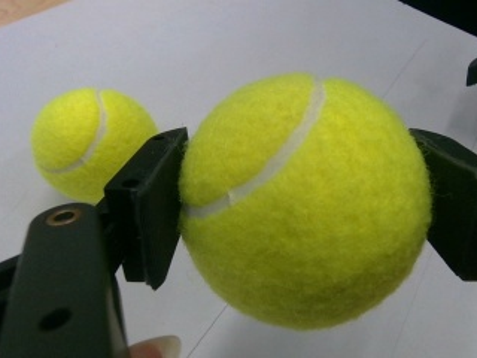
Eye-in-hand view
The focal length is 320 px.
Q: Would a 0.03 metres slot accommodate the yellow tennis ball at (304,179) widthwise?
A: No.
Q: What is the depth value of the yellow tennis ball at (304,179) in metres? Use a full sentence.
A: Seen from the camera, the yellow tennis ball at (304,179) lies at a depth of 0.072 metres.
